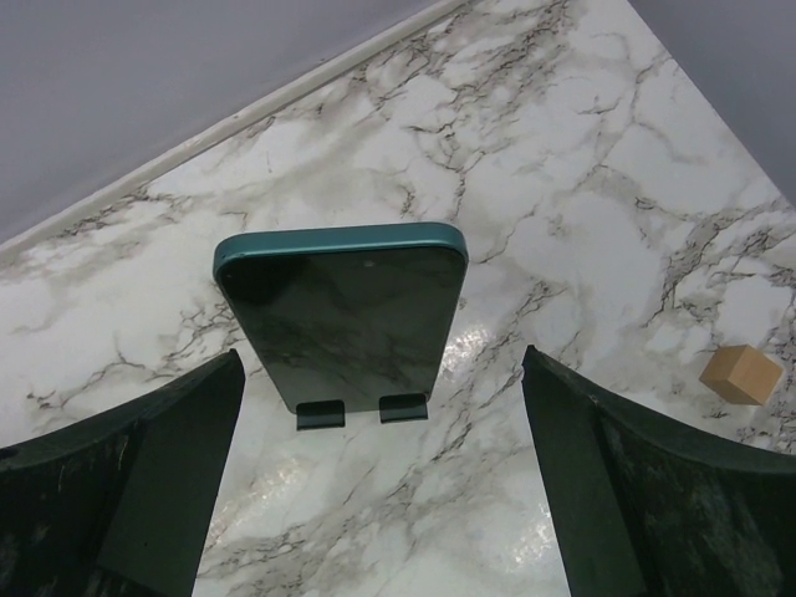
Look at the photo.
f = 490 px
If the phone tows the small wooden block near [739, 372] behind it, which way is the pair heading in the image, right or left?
Left.
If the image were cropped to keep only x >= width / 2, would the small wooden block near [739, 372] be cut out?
No.
